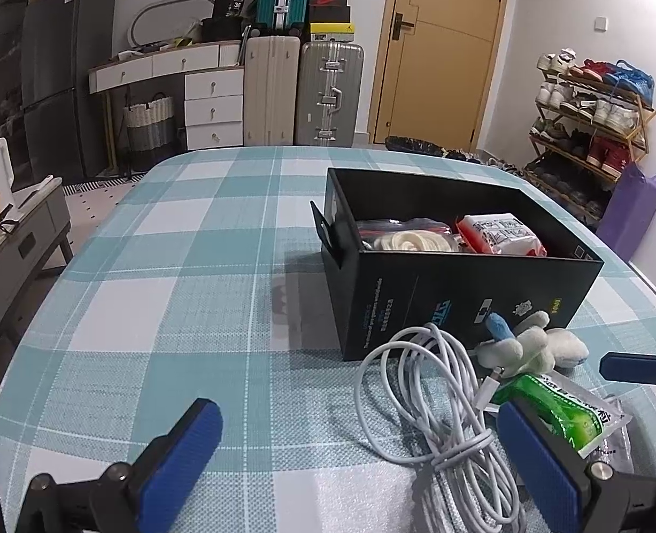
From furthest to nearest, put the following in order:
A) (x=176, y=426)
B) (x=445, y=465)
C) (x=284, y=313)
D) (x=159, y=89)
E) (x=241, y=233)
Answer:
(x=159, y=89)
(x=241, y=233)
(x=284, y=313)
(x=445, y=465)
(x=176, y=426)

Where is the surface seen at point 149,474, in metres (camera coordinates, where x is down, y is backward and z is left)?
(0.051, -0.062, 0.048)

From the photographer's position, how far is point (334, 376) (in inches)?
6.77

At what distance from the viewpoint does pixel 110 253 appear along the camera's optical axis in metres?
0.26

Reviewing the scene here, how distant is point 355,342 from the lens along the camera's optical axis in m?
0.17

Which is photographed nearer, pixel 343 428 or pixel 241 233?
pixel 343 428

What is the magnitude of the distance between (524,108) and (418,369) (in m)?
2.44

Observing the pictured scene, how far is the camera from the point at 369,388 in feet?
0.55

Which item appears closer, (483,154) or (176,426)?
(176,426)

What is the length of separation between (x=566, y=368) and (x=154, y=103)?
6.808ft

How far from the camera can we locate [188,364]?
0.560 ft

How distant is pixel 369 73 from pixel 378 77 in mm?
74

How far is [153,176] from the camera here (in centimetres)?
42.4

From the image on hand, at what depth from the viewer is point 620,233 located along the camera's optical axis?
3.178 ft

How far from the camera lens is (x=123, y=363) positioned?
16.5 cm

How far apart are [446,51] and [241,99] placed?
150.4 cm

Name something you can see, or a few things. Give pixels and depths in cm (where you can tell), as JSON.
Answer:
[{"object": "coiled white cable", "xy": [447, 421]}, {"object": "teal-checked tablecloth", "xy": [159, 282], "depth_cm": 23.0}]

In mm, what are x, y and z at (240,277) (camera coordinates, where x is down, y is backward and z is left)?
(7, -240, 66)
